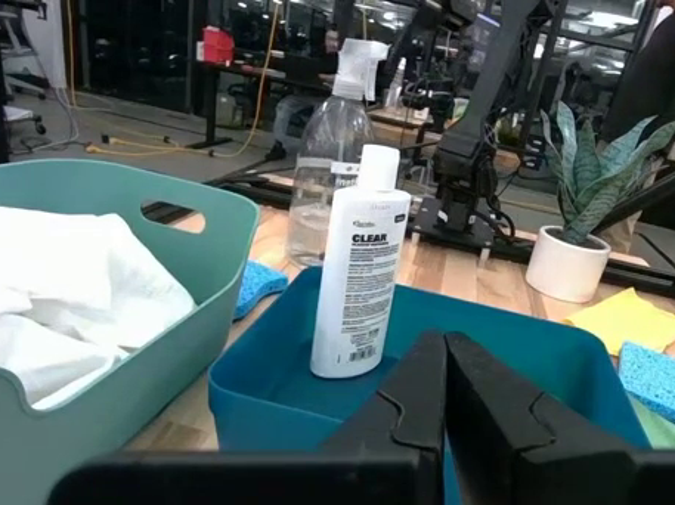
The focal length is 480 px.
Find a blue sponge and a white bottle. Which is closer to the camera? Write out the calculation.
Blue sponge: at (655, 377), depth ≈ 45.3 cm
White bottle: at (368, 205), depth ≈ 33.1 cm
Depths: 33.1 < 45.3
Answer: white bottle
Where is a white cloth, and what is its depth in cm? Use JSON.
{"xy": [53, 294], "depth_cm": 27.1}
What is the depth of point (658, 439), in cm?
38.4
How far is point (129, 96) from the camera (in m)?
4.527
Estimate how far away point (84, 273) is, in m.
0.284
